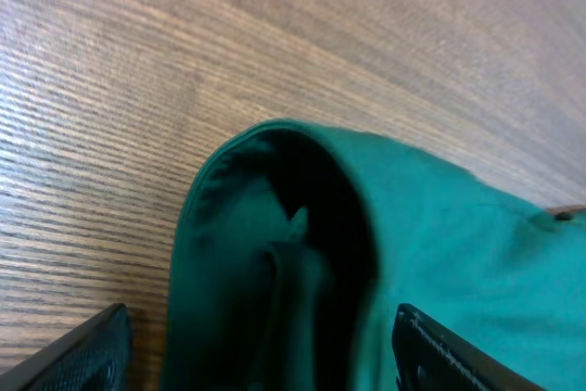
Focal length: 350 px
Query: By how much should the gripper move forward to bring its tips level with the green fabric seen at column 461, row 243 (cm)? Just the number.
Result: 7
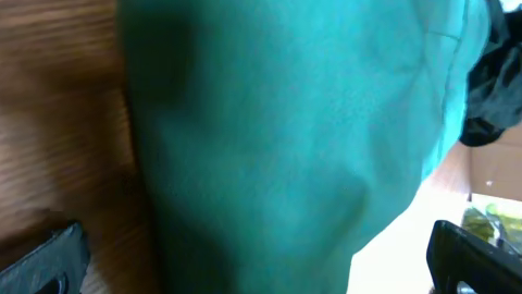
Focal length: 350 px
Query: By how much should the gripper move forward to bring its tips level with the green fabric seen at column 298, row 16 (cm)? Just the number.
Result: 4
